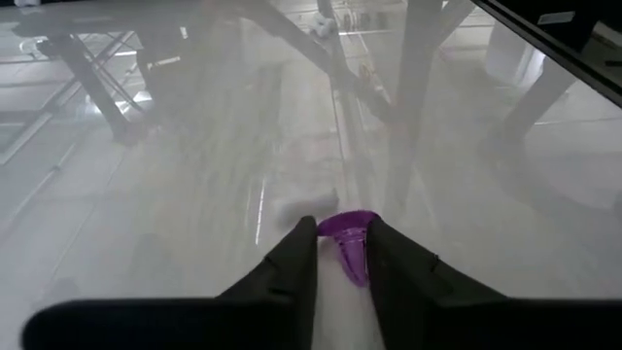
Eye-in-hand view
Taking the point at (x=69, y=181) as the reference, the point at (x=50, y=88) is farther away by 6.4 centimeters.
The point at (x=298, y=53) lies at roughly 20.0 centimeters from the camera.
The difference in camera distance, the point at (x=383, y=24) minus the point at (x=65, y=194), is 10.2 centimeters.
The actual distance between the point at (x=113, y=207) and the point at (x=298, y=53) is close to 13.8 centimeters.
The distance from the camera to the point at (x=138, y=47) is 23.8 centimeters.
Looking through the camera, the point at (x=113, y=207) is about 11.9 centimeters away.
